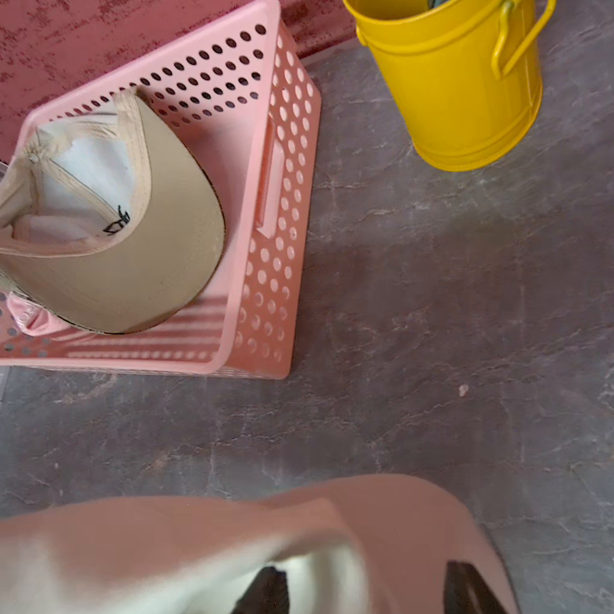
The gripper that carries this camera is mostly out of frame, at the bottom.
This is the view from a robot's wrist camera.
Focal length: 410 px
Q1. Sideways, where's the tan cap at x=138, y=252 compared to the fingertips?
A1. left by 20.2 cm

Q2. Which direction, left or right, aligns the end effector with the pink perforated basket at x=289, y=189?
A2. left

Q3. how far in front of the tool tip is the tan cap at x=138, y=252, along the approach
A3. about 30.3 cm

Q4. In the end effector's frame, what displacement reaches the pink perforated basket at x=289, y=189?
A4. left by 5.6 cm, then up by 5.4 cm, then forward by 26.7 cm

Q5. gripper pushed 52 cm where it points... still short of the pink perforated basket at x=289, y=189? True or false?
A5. false

